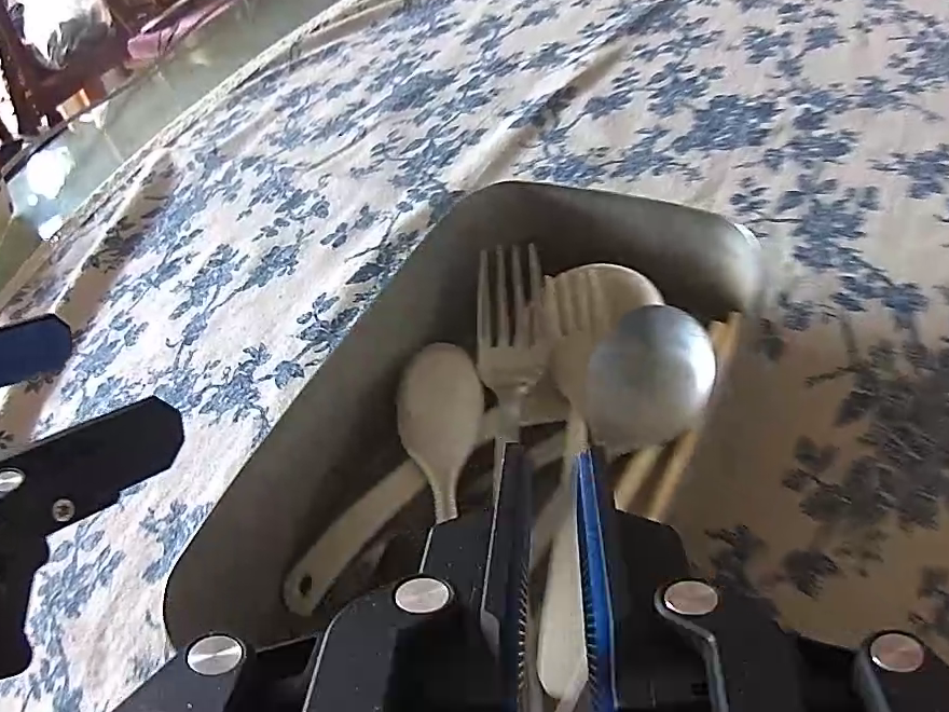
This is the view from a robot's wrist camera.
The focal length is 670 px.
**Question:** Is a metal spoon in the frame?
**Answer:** Yes

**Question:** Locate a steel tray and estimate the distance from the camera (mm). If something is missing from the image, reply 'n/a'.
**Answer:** column 339, row 419, 219 mm

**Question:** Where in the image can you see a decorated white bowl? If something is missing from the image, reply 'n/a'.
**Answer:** n/a

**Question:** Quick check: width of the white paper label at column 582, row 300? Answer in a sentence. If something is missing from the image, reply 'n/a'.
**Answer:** n/a

